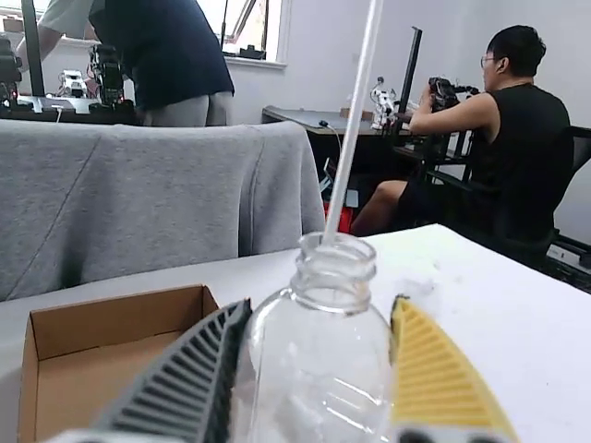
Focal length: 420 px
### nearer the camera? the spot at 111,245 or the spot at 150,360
It looks like the spot at 150,360 is nearer.

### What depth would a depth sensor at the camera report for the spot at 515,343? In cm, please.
I'd say 46.4 centimetres.

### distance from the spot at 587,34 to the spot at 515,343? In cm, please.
Somewhere around 205.4 centimetres.

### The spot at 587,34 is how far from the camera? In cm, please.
I'd estimate 189.1 centimetres.

